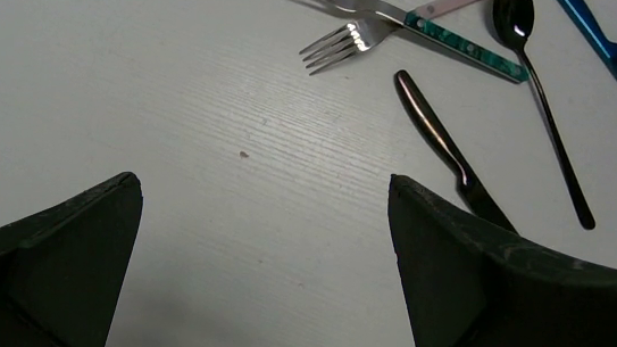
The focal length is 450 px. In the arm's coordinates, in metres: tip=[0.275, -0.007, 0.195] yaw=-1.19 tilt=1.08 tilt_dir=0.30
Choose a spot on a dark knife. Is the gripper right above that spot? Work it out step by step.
Dark knife: at (470, 188)
Going straight down, the gripper lands at: (237, 203)
Gap right in the image ≈ 0.182 m
Gap up in the image ≈ 0.012 m
Image right, in the arm's axes = (cos(yaw), sin(yaw)) = (cos(-1.19), sin(-1.19)) = (0.372, -0.928)
Image up, in the arm's axes = (-sin(yaw), cos(yaw)) = (0.928, 0.372)
Move = gap right × image right + gap up × image up = 0.182 × (0.372, -0.928) + 0.012 × (0.928, 0.372) = (0.079, -0.164) m
Goal = tip + move = (0.275, -0.007) + (0.079, -0.164) = (0.354, -0.171) m
Distance to move = √(0.079² + (-0.164)²) = 0.182 m
Lined up (within 0.02 m)? 0.182 ≥ 0.02, so no
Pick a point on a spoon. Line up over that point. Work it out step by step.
Spoon: at (513, 9)
Going straight down, the gripper lands at: (237, 203)
Gap right in the image ≈ 0.217 m
Gap up in the image ≈ 0.154 m
Image right, in the arm's axes = (cos(yaw), sin(yaw)) = (cos(-1.19), sin(-1.19)) = (0.372, -0.928)
Image up, in the arm's axes = (-sin(yaw), cos(yaw)) = (0.928, 0.372)
Move = gap right × image right + gap up × image up = 0.217 × (0.372, -0.928) + 0.154 × (0.928, 0.372) = (0.224, -0.144) m
Goal = tip + move = (0.275, -0.007) + (0.224, -0.144) = (0.499, -0.151) m
Distance to move = √(0.224² + (-0.144)²) = 0.266 m
Lined up before the move (within 0.02 m)? 0.266 ≥ 0.02, so no
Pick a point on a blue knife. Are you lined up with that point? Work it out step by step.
Blue knife: at (611, 54)
Going straight down, the gripper lands at: (237, 203)
Gap right in the image ≈ 0.316 m
Gap up in the image ≈ 0.127 m
Image right, in the arm's axes = (cos(yaw), sin(yaw)) = (cos(-1.19), sin(-1.19)) = (0.372, -0.928)
Image up, in the arm's axes = (-sin(yaw), cos(yaw)) = (0.928, 0.372)
Move = gap right × image right + gap up × image up = 0.316 × (0.372, -0.928) + 0.127 × (0.928, 0.372) = (0.235, -0.246) m
Goal = tip + move = (0.275, -0.007) + (0.235, -0.246) = (0.510, -0.253) m
Distance to move = √(0.235² + (-0.246)²) = 0.340 m
Lined up (within 0.02 m)? 0.340 ≥ 0.02, so no
